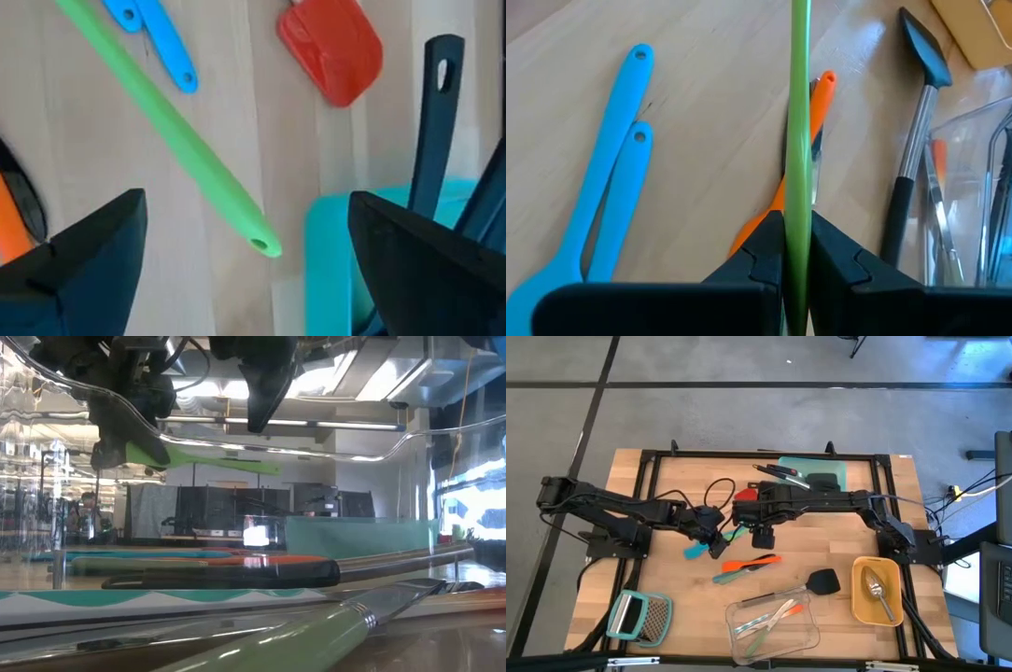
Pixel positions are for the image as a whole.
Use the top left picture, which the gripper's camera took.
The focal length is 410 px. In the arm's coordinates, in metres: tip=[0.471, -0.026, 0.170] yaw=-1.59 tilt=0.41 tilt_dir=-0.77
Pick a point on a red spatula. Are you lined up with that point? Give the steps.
Red spatula: pixel (329, 36)
Going straight down, the gripper lands at: (154, 150)
Offset right in the image ~ 0.126 m
Offset up in the image ~ 0.082 m
Image right, in the arm's axes = (cos(yaw), sin(yaw)) = (cos(-1.59), sin(-1.59)) = (-0.019, -1.000)
Image up, in the arm's axes = (-sin(yaw), cos(yaw)) = (1.000, -0.019)
Move = offset right * image right + offset up * image up = 0.126 * (-0.019, -1.000) + 0.082 * (1.000, -0.019) = (0.080, -0.128) m
New position = tip + move = (0.471, -0.026) + (0.080, -0.128) = (0.551, -0.154) m
Distance to move = sqrt(0.080**2 + (-0.128)**2) = 0.151 m
Lined up (within 0.02 m)? 0.151 >= 0.02, so no
